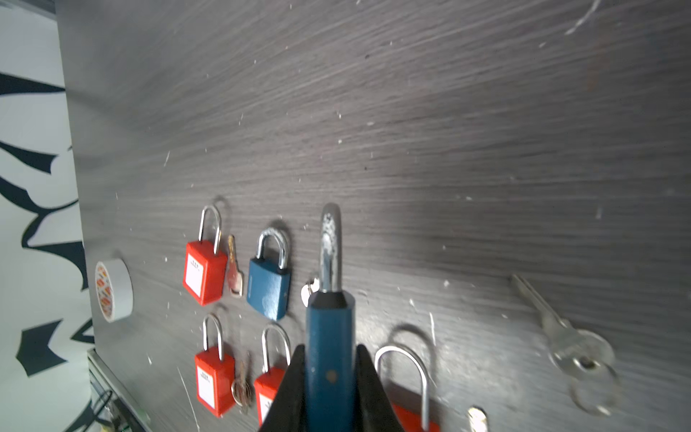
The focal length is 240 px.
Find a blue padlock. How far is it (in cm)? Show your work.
Pixel: (270, 275)
Edge pixels: (265, 316), (274, 228)
Apparent span = sqrt((274 - 265)^2 + (316 - 228)^2) = 88 px
Real span ≈ 6.3 cm
Distance from the camera = focal length * real span / apparent span = 240 * 6.3 / 88 = 17.2 cm
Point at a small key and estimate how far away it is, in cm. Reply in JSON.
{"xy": [581, 353], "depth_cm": 9.7}
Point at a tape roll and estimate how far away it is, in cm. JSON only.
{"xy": [113, 284], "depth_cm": 36.8}
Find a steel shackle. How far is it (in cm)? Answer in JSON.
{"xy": [392, 348], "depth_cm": 13.8}
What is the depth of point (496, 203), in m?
0.11
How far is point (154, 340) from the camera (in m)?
0.35
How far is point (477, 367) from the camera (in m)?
0.12
